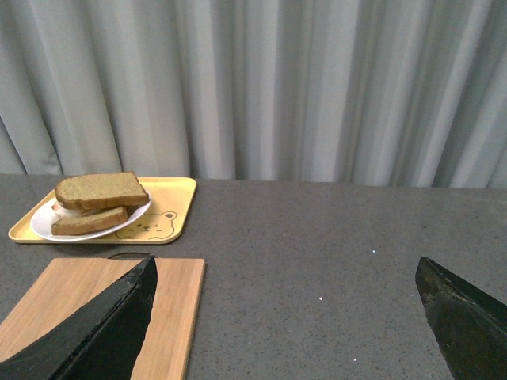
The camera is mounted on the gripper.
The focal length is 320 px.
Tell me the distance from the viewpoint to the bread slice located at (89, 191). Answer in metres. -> 0.562 m
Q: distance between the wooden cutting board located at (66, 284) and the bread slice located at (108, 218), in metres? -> 0.126 m
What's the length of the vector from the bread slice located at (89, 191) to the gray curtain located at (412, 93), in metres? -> 0.667 m
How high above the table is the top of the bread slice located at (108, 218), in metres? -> 0.053 m
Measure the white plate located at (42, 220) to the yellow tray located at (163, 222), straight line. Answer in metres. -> 0.217 m
